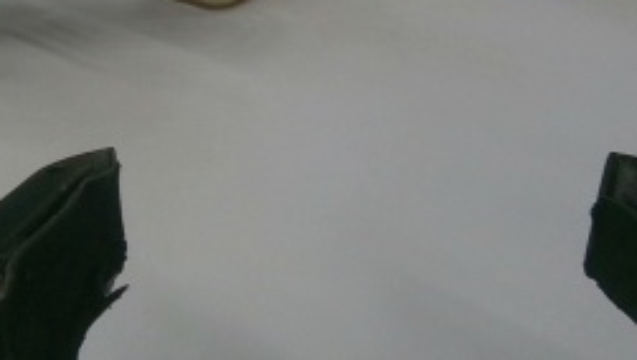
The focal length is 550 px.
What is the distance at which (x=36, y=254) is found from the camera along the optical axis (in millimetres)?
66

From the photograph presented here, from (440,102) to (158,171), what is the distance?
141 millimetres

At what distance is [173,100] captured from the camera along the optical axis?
278 mm

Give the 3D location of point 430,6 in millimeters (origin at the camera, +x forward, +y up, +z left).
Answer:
(359, 115, -73)

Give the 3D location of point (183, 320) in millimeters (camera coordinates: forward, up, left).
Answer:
(183, -46, 45)

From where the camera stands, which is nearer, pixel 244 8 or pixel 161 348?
pixel 161 348

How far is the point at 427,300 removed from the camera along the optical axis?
0.191 meters

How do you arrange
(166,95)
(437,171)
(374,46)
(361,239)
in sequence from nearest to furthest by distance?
1. (361,239)
2. (437,171)
3. (166,95)
4. (374,46)

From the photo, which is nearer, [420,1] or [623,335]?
[623,335]

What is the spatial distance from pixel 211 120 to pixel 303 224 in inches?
3.21

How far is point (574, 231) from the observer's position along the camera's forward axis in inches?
8.43

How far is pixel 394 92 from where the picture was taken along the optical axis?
0.934 ft

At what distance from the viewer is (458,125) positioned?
0.866ft

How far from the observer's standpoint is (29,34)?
0.330 meters

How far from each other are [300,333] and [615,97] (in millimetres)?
206

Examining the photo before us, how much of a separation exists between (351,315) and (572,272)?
81 mm

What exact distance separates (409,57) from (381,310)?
6.69 inches

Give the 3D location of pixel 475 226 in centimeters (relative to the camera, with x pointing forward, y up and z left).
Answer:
(21.6, -1.8, -6.0)

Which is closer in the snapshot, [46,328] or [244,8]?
[46,328]

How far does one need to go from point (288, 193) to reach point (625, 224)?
154 mm

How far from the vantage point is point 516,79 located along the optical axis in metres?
0.293

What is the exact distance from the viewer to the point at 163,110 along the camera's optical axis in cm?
27.1

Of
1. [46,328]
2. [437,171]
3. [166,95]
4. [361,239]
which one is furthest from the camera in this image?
[166,95]
